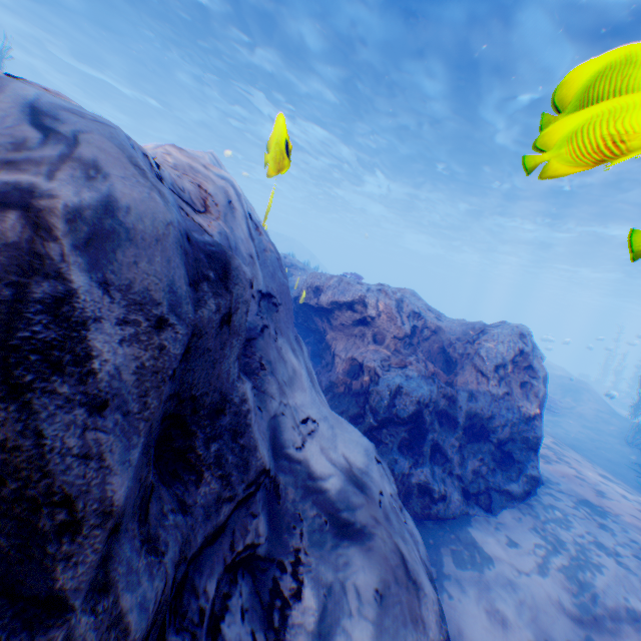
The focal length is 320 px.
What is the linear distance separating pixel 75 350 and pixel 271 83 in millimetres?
21843

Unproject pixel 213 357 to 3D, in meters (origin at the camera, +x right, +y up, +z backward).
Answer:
(-0.63, -0.22, -1.89)

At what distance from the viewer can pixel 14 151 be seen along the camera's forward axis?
4.71 feet

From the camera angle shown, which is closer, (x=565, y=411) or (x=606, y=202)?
(x=565, y=411)

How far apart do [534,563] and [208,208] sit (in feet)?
20.2

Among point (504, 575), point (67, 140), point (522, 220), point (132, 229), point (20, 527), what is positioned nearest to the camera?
point (20, 527)

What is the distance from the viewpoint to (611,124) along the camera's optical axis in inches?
53.0

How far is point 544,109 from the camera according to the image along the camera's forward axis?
44.5 feet

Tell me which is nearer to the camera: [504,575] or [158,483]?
[158,483]

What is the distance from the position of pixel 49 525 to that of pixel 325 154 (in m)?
29.5

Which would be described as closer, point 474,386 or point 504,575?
point 504,575

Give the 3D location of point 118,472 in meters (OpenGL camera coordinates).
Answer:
(-0.76, -0.57, -1.20)

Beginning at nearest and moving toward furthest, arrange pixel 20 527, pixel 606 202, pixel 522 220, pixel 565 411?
pixel 20 527
pixel 565 411
pixel 606 202
pixel 522 220

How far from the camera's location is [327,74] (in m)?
15.8

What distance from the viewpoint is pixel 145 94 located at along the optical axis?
84.3 ft

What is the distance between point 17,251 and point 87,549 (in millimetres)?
1085

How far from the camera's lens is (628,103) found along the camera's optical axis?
4.31 ft

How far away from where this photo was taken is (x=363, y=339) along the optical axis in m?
6.73

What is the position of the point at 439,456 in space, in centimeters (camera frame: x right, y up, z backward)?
(197, -225, -532)

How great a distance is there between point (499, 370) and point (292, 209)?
5888 centimetres

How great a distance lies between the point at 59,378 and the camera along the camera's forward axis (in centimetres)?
109

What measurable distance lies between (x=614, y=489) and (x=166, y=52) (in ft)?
88.0

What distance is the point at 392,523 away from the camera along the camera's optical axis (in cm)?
297
